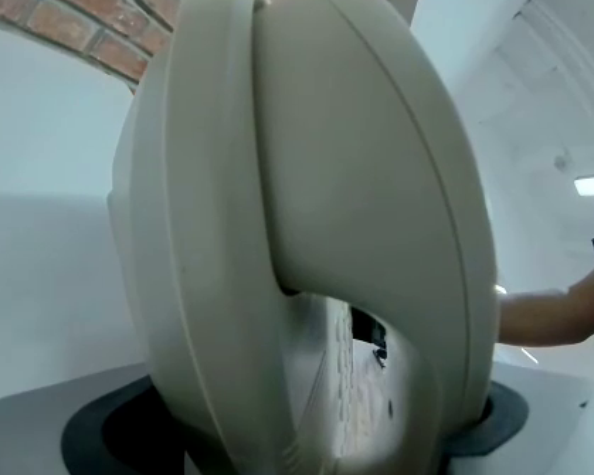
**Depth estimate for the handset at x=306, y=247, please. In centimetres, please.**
About 5.3 centimetres

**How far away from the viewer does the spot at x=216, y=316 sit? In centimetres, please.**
About 4.8 centimetres

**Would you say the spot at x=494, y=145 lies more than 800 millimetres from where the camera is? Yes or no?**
Yes

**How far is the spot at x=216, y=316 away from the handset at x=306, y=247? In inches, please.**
About 1.1 inches

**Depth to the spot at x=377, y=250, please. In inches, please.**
About 2.0 inches

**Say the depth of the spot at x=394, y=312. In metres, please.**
About 0.049 metres

